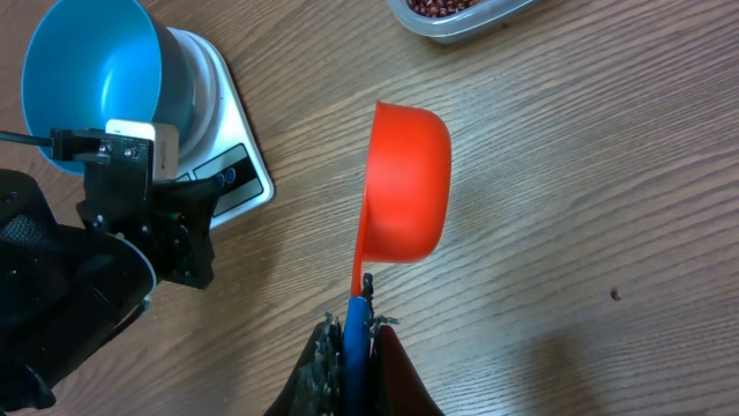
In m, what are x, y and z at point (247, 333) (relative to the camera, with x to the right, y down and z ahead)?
(-0.126, 0.135, 0.397)

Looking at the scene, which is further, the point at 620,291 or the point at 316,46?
the point at 316,46

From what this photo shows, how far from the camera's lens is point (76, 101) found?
1.259 feet

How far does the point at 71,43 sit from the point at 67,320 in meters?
0.293

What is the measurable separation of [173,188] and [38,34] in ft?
0.696

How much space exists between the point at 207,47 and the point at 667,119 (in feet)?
1.387

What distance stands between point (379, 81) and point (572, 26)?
0.169 meters

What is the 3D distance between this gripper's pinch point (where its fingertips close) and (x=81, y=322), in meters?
0.212

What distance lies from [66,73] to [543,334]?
51.3 centimetres

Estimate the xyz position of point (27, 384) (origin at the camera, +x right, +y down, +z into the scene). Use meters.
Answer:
(-0.182, 0.096, 0.200)

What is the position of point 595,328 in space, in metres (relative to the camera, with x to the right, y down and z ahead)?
(0.186, 0.100, 0.303)

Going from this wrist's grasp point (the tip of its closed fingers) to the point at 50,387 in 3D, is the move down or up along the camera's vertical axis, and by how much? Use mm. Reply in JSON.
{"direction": "down", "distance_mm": 66}

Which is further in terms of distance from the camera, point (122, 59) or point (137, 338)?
point (137, 338)

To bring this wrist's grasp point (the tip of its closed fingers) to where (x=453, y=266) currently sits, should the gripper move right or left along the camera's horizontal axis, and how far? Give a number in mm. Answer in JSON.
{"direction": "right", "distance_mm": 78}

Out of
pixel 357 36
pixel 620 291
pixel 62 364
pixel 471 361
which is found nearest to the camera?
pixel 62 364

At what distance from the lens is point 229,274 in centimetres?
40.5

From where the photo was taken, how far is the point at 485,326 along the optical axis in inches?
12.89

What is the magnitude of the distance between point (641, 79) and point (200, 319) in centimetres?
47.8

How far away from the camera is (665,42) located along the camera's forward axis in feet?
0.955

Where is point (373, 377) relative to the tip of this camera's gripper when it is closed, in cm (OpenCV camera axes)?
(0.2, -0.1, -2.1)

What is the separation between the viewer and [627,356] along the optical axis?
11.64 inches

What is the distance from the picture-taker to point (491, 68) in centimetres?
32.9

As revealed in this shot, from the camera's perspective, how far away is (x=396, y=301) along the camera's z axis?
1.152ft

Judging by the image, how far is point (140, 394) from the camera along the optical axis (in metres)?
0.438

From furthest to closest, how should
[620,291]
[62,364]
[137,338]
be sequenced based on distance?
[137,338], [620,291], [62,364]

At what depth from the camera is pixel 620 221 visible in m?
0.299

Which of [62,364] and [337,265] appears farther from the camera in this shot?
[337,265]
